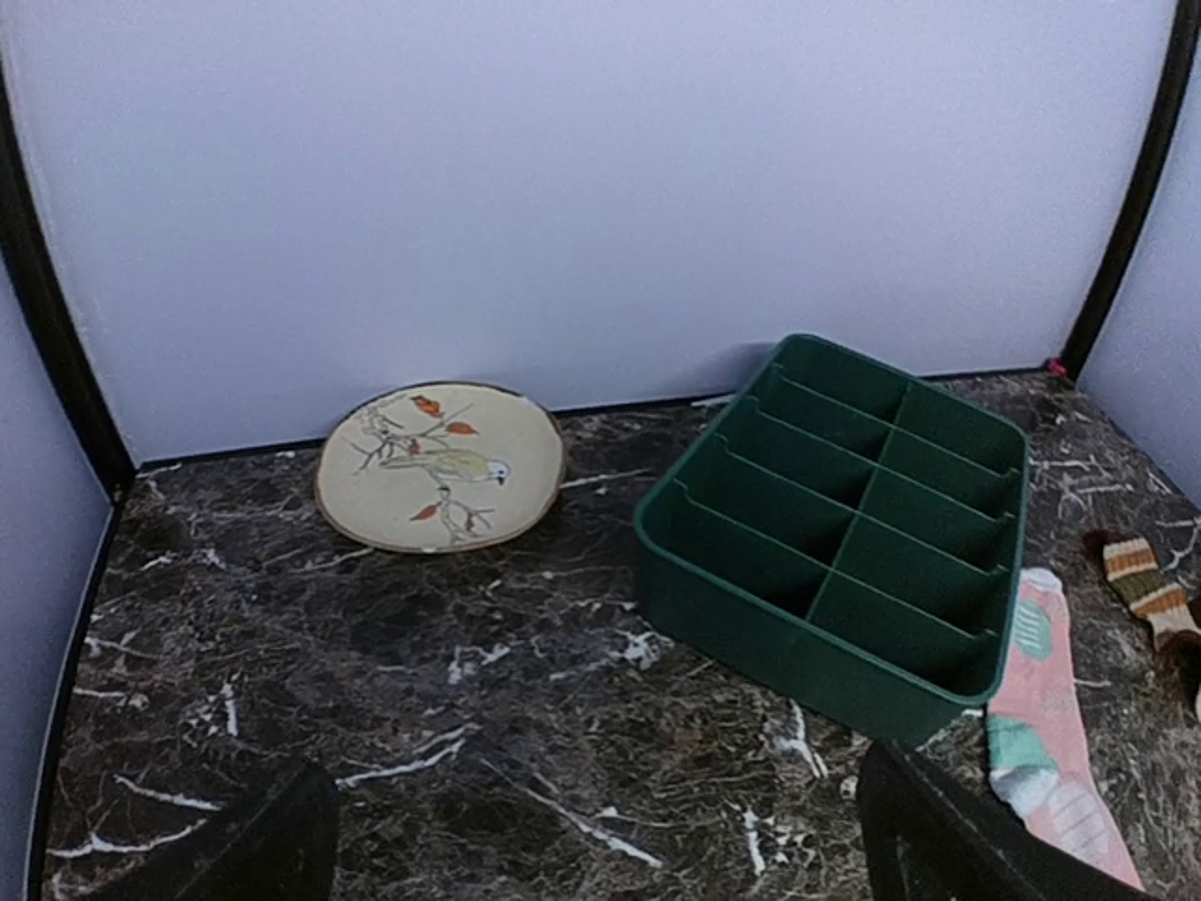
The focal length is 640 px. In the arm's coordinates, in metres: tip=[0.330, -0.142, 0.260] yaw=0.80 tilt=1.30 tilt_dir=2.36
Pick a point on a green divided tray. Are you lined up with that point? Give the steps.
Green divided tray: pixel (860, 592)
Spot straight below the gripper: below the image
Offset right in the image ≈ 0.173 m
Offset up in the image ≈ 0.189 m
Image right, in the arm's axes = (cos(yaw), sin(yaw)) = (cos(0.80), sin(0.80)) = (0.697, 0.717)
Image up, in the arm's axes = (-sin(yaw), cos(yaw)) = (-0.717, 0.697)
Move = offset right × image right + offset up × image up = 0.173 × (0.697, 0.717) + 0.189 × (-0.717, 0.697) = (-0.015, 0.256) m
New position = tip + move = (0.330, -0.142) + (-0.015, 0.256) = (0.315, 0.114) m
Length of the move = √((-0.015)² + 0.256²) = 0.256 m
Lined up (within 0.02 m)? 0.256 ≥ 0.02, so no
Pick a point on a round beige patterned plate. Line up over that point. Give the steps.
Round beige patterned plate: pixel (453, 464)
Spot straight below the gripper: below the image
Offset right in the image ≈ -0.097 m
Offset up in the image ≈ 0.350 m
Image right, in the arm's axes = (cos(yaw), sin(yaw)) = (cos(0.80), sin(0.80)) = (0.697, 0.717)
Image up, in the arm's axes = (-sin(yaw), cos(yaw)) = (-0.717, 0.697)
Move = offset right × image right + offset up × image up = -0.097 × (0.697, 0.717) + 0.350 × (-0.717, 0.697) = (-0.319, 0.174) m
New position = tip + move = (0.330, -0.142) + (-0.319, 0.174) = (0.011, 0.032) m
Length of the move = √((-0.319)² + 0.174²) = 0.363 m
Lined up to begin with (within 0.02 m)? 0.363 ≥ 0.02, so no
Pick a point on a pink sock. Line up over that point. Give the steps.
Pink sock: pixel (1040, 778)
Spot straight below the gripper: below the image
Offset right in the image ≈ 0.291 m
Offset up in the image ≈ 0.065 m
Image right, in the arm's axes = (cos(yaw), sin(yaw)) = (cos(0.80), sin(0.80)) = (0.697, 0.717)
Image up, in the arm's axes = (-sin(yaw), cos(yaw)) = (-0.717, 0.697)
Move = offset right × image right + offset up × image up = 0.291 × (0.697, 0.717) + 0.065 × (-0.717, 0.697) = (0.156, 0.254) m
New position = tip + move = (0.330, -0.142) + (0.156, 0.254) = (0.486, 0.112) m
Length of the move = √(0.156² + 0.254²) = 0.298 m
Lined up to begin with (within 0.02 m)? 0.298 ≥ 0.02, so no
